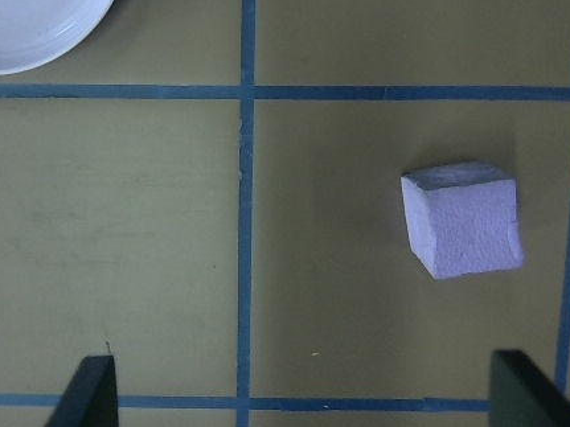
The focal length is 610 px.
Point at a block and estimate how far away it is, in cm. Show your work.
Pixel: (460, 205)
Edges: (408, 227), (517, 211)
Size in the image = sqrt((517 - 408)^2 + (227 - 211)^2) = 110 px
Physical size: about 7.4 cm
Depth = focal length * physical size / size in the image = 610 * 7.4 / 110 = 41.0 cm
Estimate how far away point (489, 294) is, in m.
0.45
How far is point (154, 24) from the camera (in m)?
0.43
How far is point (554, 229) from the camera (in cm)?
44.4
